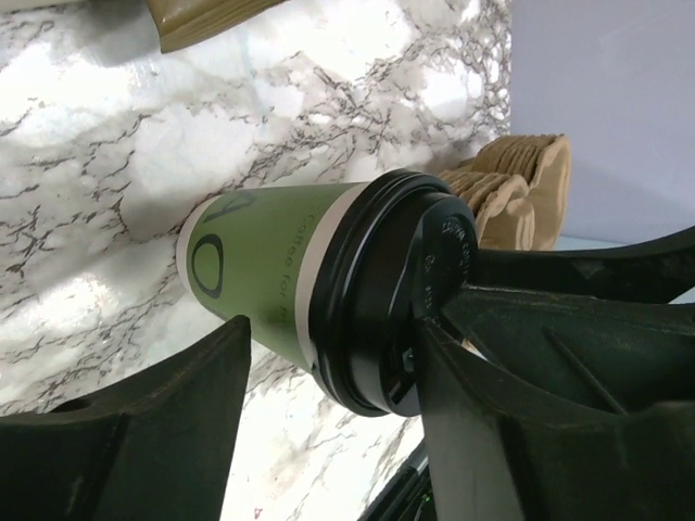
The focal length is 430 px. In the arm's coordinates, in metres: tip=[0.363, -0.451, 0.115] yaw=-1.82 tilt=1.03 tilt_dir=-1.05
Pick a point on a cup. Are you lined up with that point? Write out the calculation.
Cup: pixel (272, 261)
Going straight down, the gripper lands at: (332, 319)
Gap right in the picture ≈ -0.008 m
Gap up in the picture ≈ 0.019 m
Picture right, in the arm's axes = (cos(yaw), sin(yaw)) = (cos(-1.82), sin(-1.82)) = (-0.247, -0.969)
Picture up, in the arm's axes = (-sin(yaw), cos(yaw)) = (0.969, -0.247)
Move = gap right * picture right + gap up * picture up = -0.008 * (-0.247, -0.969) + 0.019 * (0.969, -0.247) = (0.020, 0.003) m
Goal = tip + move = (0.363, -0.451) + (0.020, 0.003) = (0.383, -0.448) m
Length of the move = sqrt(0.020^2 + 0.003^2) = 0.02022 m
Lined up (within 0.02 m)? 0.02022 >= 0.02, so no
